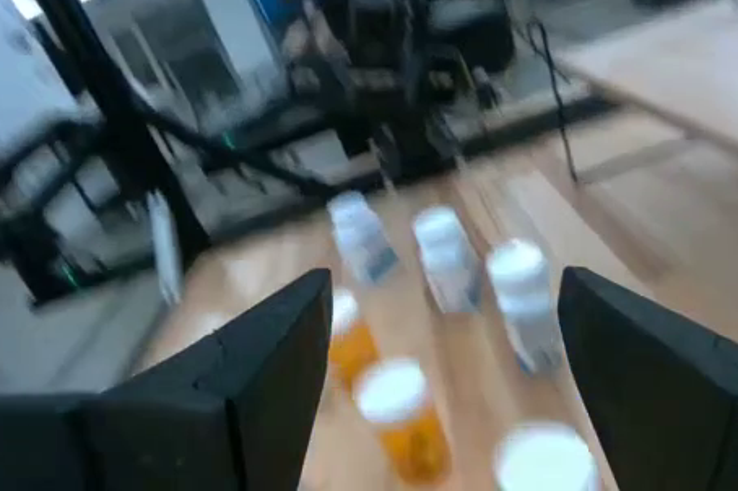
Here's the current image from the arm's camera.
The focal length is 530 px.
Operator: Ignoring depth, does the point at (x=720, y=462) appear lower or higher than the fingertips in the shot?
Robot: Lower.
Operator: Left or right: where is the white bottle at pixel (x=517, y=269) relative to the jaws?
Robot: Right.
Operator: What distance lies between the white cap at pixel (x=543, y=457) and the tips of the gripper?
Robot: 7.0 inches.
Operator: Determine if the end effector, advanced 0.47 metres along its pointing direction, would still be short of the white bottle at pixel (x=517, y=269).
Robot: No.
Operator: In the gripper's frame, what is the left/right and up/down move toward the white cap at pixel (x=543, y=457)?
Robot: Right by 2.2 inches; down by 5.6 inches.
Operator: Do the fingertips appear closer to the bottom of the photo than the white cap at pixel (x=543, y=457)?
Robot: No.
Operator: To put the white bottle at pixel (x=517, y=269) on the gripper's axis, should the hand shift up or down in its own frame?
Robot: Down.
